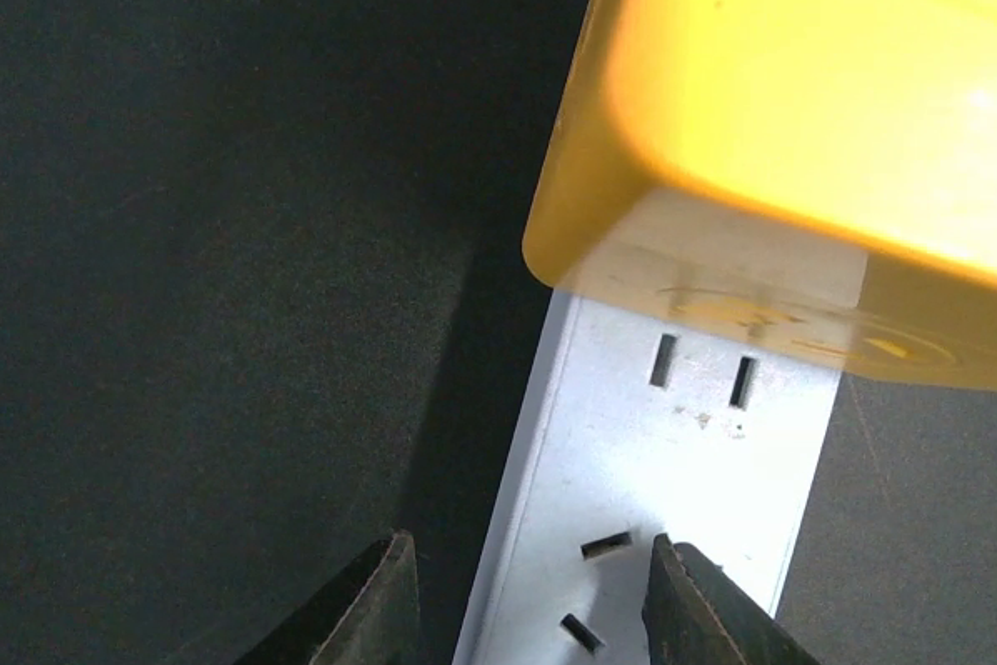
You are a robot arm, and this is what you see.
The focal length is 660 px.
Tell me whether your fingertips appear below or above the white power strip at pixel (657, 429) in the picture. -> below
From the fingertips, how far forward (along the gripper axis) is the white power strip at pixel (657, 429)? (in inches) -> 0.3
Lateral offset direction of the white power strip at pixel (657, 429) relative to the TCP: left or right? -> right
